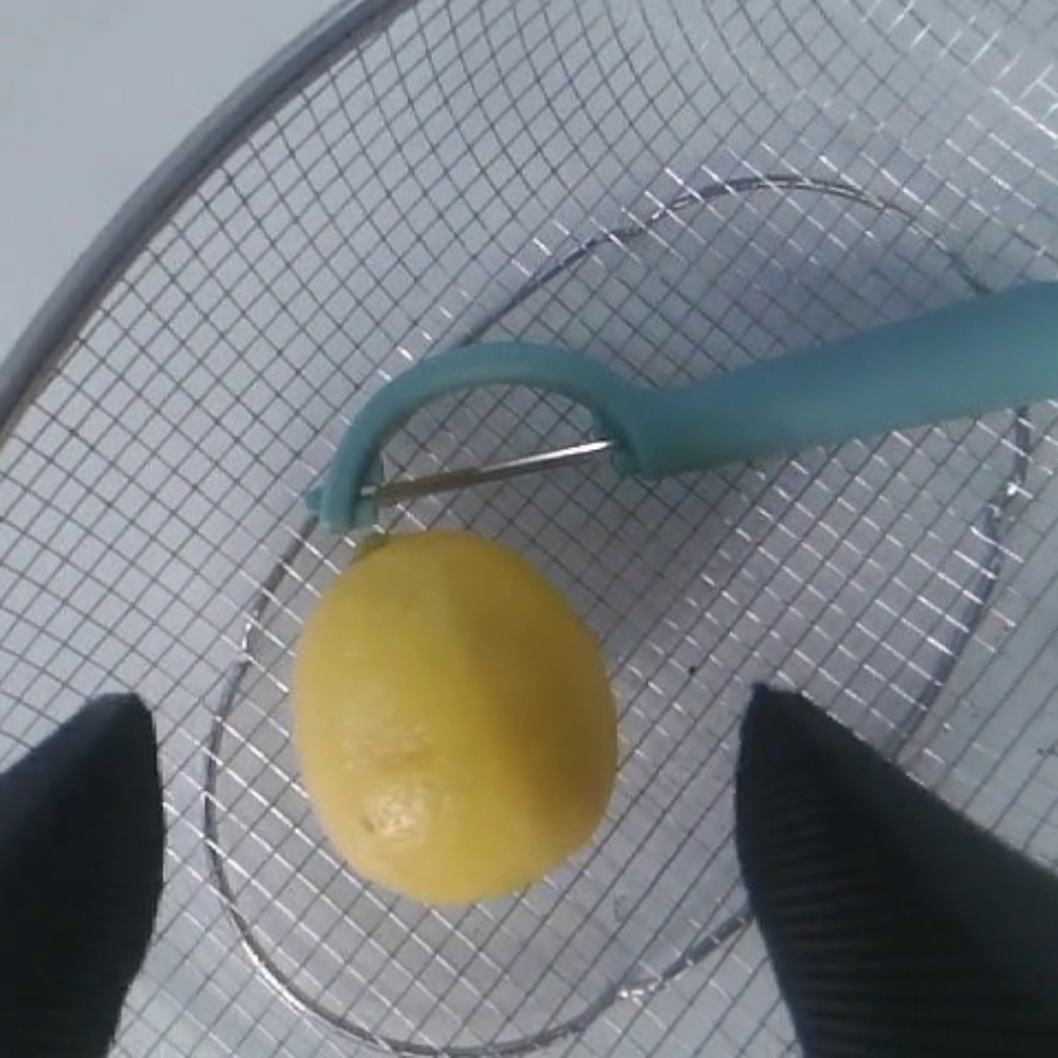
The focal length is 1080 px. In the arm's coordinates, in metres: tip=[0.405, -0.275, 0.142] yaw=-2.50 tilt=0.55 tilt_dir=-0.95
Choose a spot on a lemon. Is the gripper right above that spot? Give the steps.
Lemon: at (450, 688)
Going straight down, the gripper lands at: (439, 744)
Error right in the picture ≈ 0.002 m
Error up in the picture ≈ 0.009 m
Picture right, in the arm's axes = (cos(yaw), sin(yaw)) = (cos(-2.50), sin(-2.50)) = (-0.801, -0.598)
Picture up, in the arm's axes = (-sin(yaw), cos(yaw)) = (0.598, -0.801)
Move = error right × picture right + error up × picture up = 0.002 × (-0.801, -0.598) + 0.009 × (0.598, -0.801) = (0.004, -0.008) m
Goal = tip + move = (0.405, -0.275) + (0.004, -0.008) = (0.409, -0.283) m
Distance to move = √(0.004² + (-0.008)²) = 0.009 m
Lined up (within 0.02 m)? 0.009 < 0.02, so yes
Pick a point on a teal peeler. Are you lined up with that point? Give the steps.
Teal peeler: at (1015, 347)
Going straight down, the gripper lands at: (439, 744)
Error right in the picture ≈ 0.111 m
Error up in the picture ≈ 0.074 m
Picture right, in the arm's axes = (cos(yaw), sin(yaw)) = (cos(-2.50), sin(-2.50)) = (-0.801, -0.598)
Picture up, in the arm's axes = (-sin(yaw), cos(yaw)) = (0.598, -0.801)
Move = error right × picture right + error up × picture up = 0.111 × (-0.801, -0.598) + 0.074 × (0.598, -0.801) = (-0.045, -0.126) m
Goal = tip + move = (0.405, -0.275) + (-0.045, -0.126) = (0.360, -0.401) m
Distance to move = √((-0.045)² + (-0.126)²) = 0.134 m
Lined up (within 0.02 m)? 0.134 ≥ 0.02, so no
